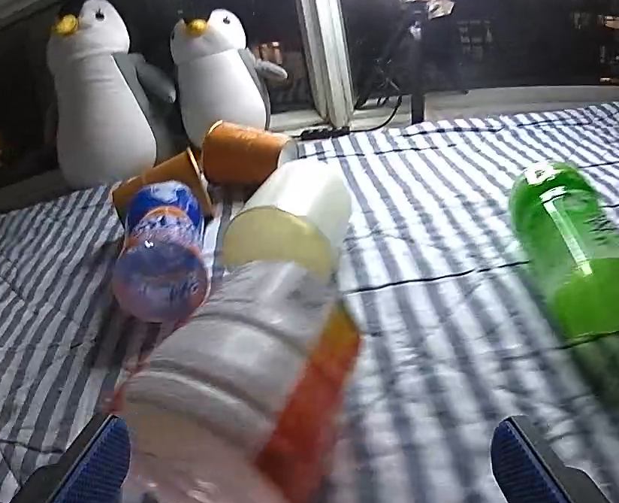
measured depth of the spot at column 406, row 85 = 23.7 inches
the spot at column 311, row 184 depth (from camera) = 12.1 inches
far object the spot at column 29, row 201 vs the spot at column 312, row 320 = the spot at column 29, row 201
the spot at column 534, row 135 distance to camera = 19.6 inches
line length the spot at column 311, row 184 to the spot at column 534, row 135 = 13.4 inches
